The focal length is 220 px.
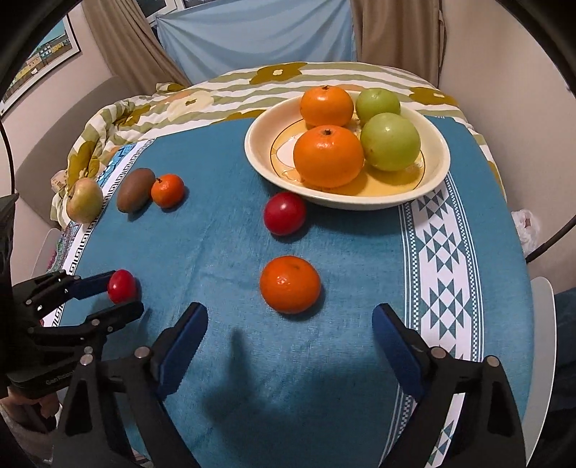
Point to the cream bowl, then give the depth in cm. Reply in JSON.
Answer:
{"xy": [259, 158], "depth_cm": 18.6}

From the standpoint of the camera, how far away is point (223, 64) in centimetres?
109.7

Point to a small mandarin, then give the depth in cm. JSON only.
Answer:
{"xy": [290, 283], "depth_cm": 12.2}

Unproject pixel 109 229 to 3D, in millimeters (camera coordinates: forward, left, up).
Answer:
(224, 240, 23)

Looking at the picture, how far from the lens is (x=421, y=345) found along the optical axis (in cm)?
7.1

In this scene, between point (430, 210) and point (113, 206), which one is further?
point (113, 206)

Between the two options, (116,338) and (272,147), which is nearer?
(116,338)

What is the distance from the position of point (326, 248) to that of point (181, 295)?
121 millimetres

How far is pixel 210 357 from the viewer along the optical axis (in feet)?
0.439

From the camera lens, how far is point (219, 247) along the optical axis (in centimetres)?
17.7

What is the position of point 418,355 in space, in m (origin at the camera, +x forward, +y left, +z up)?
(0.066, -0.049, -0.042)

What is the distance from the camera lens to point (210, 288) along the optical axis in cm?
16.0

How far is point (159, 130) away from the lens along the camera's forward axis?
77.1 centimetres

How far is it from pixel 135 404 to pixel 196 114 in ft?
3.308

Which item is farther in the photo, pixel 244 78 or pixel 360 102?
pixel 244 78

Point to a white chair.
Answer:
(542, 324)

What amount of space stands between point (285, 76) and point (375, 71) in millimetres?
424

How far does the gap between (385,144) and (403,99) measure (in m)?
0.721

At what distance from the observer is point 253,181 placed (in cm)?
21.0

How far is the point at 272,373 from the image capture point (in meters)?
0.124
